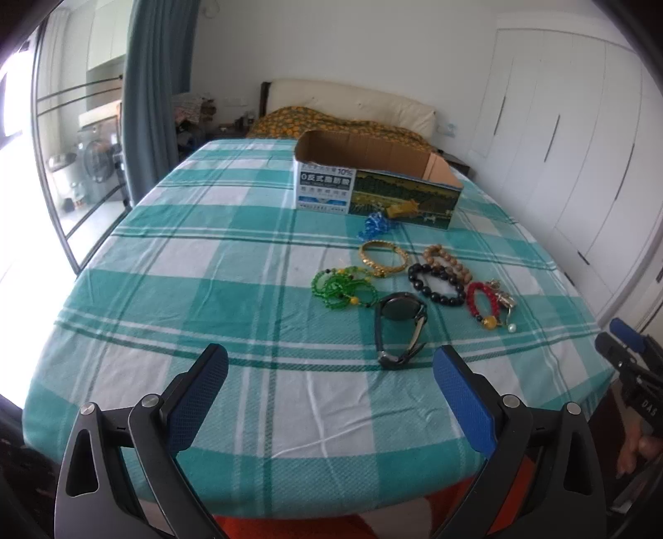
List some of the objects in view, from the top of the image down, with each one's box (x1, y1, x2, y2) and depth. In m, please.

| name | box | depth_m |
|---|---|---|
| patterned orange blanket | [247, 106, 436, 152] | 1.834 |
| cardboard box | [294, 131, 463, 229] | 0.356 |
| gold bangle | [359, 240, 409, 277] | 0.304 |
| brown bead bracelet | [423, 244, 473, 284] | 0.328 |
| black bead bracelet | [408, 263, 466, 306] | 0.305 |
| green bead bracelet | [311, 266, 379, 309] | 0.266 |
| red bead bracelet | [466, 282, 501, 330] | 0.254 |
| black wristwatch | [375, 292, 427, 370] | 0.239 |

